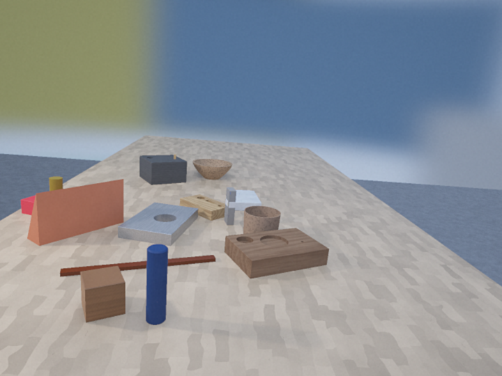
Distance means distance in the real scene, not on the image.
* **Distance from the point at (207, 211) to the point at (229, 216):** 46 mm
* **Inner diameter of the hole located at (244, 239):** 24 mm
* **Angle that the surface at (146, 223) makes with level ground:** 0°
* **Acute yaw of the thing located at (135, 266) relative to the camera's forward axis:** 67°
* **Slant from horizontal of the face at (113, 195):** 90°
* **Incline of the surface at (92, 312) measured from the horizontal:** 90°
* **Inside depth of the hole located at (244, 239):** 7 mm
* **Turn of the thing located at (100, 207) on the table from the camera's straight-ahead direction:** 33°
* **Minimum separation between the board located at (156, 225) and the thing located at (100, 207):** 23 mm
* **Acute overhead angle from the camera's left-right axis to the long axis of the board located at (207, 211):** 41°
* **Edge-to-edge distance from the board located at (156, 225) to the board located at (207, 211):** 9 mm
